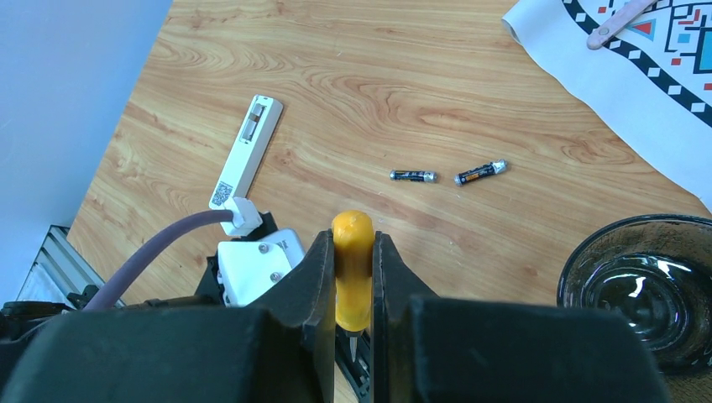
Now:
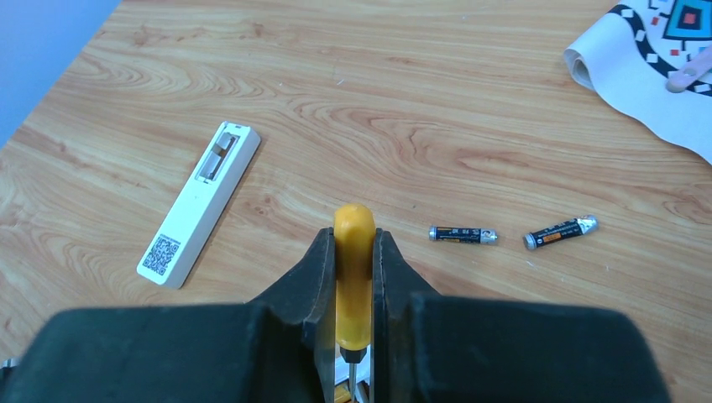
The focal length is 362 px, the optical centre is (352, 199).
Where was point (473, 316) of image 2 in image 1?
on the gripper
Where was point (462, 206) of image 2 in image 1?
[417, 154]
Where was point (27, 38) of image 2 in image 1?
[120, 32]
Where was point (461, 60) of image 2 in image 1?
[431, 26]
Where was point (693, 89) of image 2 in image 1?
[608, 45]
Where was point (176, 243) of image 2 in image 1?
[230, 187]
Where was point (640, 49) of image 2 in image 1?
[569, 10]
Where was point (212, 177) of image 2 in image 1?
[250, 138]
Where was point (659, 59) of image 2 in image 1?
[587, 17]
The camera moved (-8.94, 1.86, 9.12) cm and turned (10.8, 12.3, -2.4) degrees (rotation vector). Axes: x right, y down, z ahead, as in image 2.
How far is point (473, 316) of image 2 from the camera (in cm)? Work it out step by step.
Match in image 1: it moves with the camera, so can't triangulate
Depth by eye ≈ 3.4 cm
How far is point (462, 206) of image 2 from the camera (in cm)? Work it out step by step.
Match in image 1: (417, 154)
Lens distortion: small
Without the rotation = (417, 154) rotated by (-10.8, -12.3, 2.4) degrees = (339, 224)
Shift in x = 339 - 462 = -123 px
Pixels from centre = 339 - 352 = -13 px
Depth = (focal length × move right - pixels from centre × move ahead) / shift = (362 × (-8.94) - (-13) × 9.12) / (-123) = (-3236.28 - (-118.56)) / (-123) = -3117.72 / (-123) = 25.3 cm
